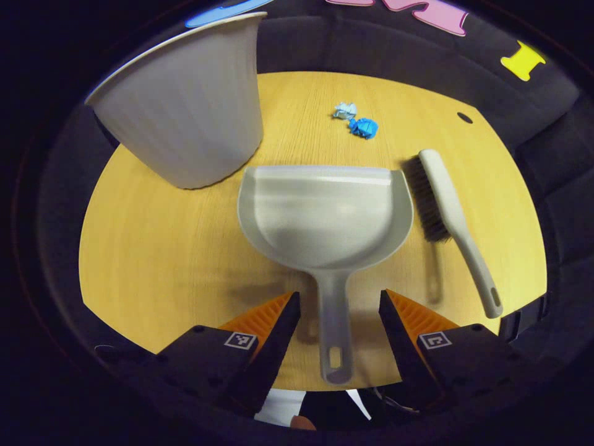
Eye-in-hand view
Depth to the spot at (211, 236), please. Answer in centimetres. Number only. 23.9
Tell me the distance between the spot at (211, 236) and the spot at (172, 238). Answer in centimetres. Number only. 7.1
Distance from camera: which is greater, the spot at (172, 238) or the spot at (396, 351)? spot at (172, 238)
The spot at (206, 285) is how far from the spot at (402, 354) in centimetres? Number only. 21.9
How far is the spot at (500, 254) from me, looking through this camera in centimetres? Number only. 18.5
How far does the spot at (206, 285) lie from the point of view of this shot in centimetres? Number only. 21.5
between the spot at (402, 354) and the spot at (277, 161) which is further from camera spot at (277, 161)
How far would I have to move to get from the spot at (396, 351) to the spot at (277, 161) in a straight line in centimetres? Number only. 28.7
